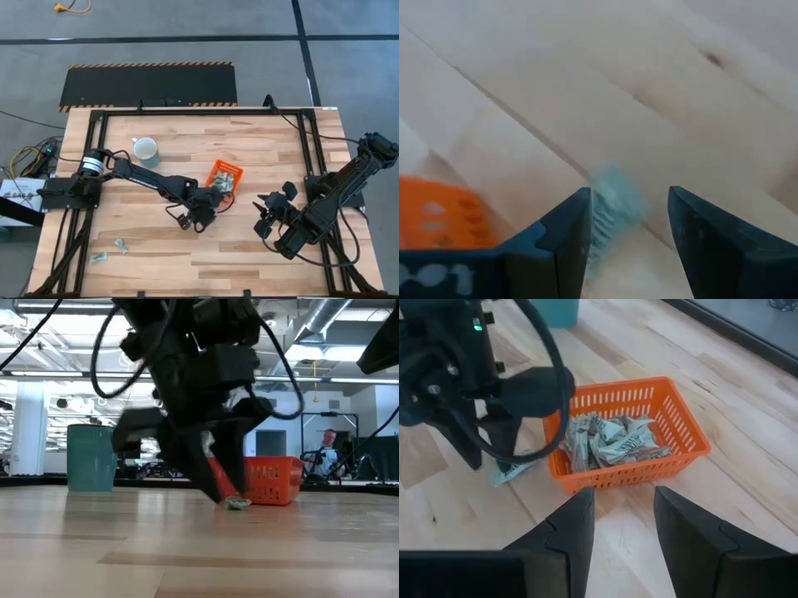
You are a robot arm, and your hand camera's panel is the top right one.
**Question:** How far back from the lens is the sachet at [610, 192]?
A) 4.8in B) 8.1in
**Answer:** A

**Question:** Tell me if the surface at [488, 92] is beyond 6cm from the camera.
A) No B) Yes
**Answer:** B

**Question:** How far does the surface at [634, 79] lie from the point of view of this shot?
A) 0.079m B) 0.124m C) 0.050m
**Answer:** B

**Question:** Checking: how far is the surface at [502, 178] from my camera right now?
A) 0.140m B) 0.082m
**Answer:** A

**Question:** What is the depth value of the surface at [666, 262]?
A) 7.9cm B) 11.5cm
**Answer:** B

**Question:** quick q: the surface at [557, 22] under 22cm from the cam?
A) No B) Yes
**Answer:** B

